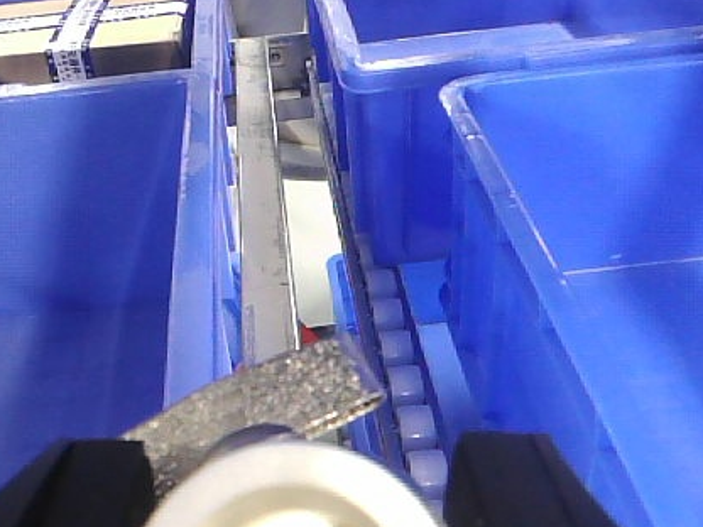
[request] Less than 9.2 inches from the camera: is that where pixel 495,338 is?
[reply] No
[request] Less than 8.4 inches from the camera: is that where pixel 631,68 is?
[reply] No
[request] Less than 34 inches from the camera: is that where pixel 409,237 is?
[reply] Yes
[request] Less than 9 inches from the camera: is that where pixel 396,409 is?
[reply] No
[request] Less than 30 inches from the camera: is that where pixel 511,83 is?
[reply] Yes
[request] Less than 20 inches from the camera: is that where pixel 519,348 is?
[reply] Yes
